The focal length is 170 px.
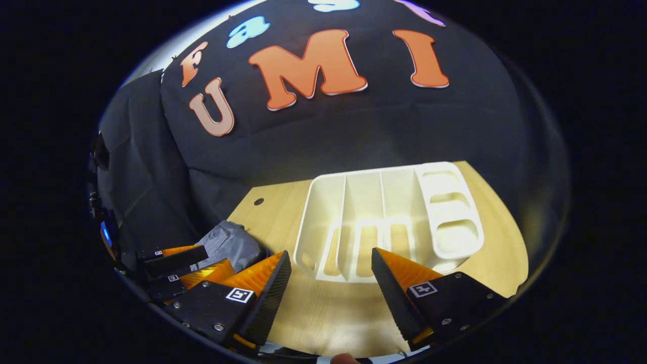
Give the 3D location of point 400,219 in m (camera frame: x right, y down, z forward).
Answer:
(0.212, 0.109, 0.415)

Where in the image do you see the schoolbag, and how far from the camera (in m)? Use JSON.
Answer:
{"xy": [229, 242], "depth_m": 0.460}

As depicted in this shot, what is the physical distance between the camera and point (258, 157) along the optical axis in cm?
70.5

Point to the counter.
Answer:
(329, 313)

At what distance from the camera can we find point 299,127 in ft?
1.858

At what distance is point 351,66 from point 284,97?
25.6 centimetres

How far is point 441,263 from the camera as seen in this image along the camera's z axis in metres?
0.193

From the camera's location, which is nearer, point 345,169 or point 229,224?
point 229,224

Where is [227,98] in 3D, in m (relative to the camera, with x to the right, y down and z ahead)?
(-0.398, -0.404, 0.481)

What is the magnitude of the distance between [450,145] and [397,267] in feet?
2.139

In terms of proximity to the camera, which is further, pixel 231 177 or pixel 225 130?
pixel 231 177

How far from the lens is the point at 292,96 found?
1.552ft

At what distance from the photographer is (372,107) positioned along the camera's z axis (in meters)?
0.465

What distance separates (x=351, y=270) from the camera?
329mm

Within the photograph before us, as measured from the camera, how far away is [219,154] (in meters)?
0.712

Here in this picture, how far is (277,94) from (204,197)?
908 mm

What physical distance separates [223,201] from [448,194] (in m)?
1.181

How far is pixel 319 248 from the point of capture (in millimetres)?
384
